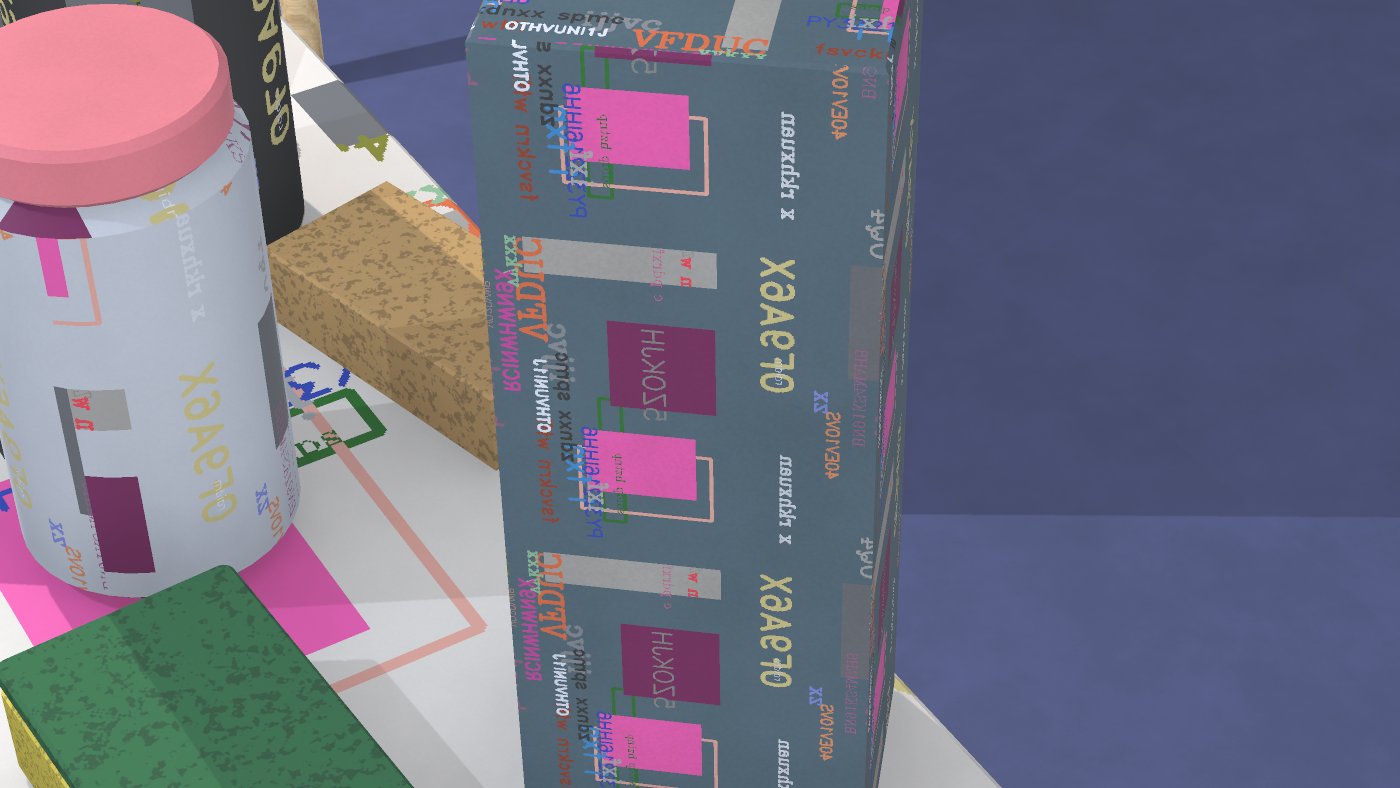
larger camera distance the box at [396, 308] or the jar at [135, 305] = the box
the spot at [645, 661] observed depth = 56.9 cm
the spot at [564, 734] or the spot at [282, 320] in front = the spot at [564, 734]
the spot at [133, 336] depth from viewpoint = 62.4 cm
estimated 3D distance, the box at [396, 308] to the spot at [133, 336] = 11.7 cm
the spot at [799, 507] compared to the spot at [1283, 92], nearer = the spot at [799, 507]
